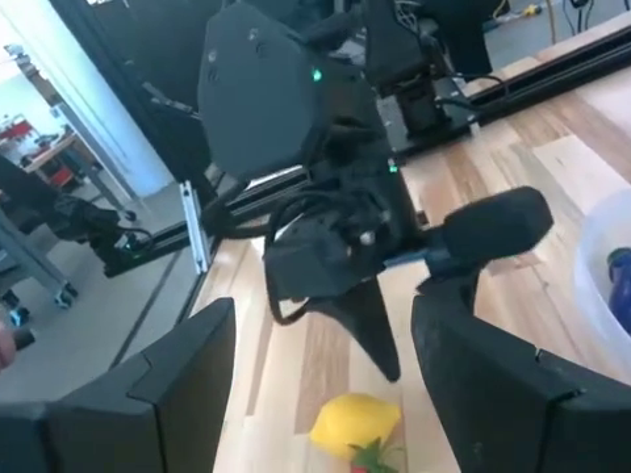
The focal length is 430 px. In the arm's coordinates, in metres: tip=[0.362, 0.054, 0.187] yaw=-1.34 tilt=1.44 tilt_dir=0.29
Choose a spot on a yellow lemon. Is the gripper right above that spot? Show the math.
Yellow lemon: pixel (356, 421)
Where the gripper would land: below the picture
Error right in the picture ≈ -0.040 m
Error up in the picture ≈ 0.100 m
Picture right, in the arm's axes = (cos(yaw), sin(yaw)) = (cos(-1.34), sin(-1.34)) = (0.229, -0.973)
Picture up, in the arm's axes = (-sin(yaw), cos(yaw)) = (0.973, 0.229)
Move = error right × picture right + error up × picture up = -0.040 × (0.229, -0.973) + 0.100 × (0.973, 0.229) = (0.088, 0.062) m
New position = tip + move = (0.362, 0.054) + (0.088, 0.062) = (0.450, 0.116) m
Length of the move = √(0.088² + 0.062²) = 0.108 m
Lined up (within 0.02 m)? 0.108 ≥ 0.02, so no
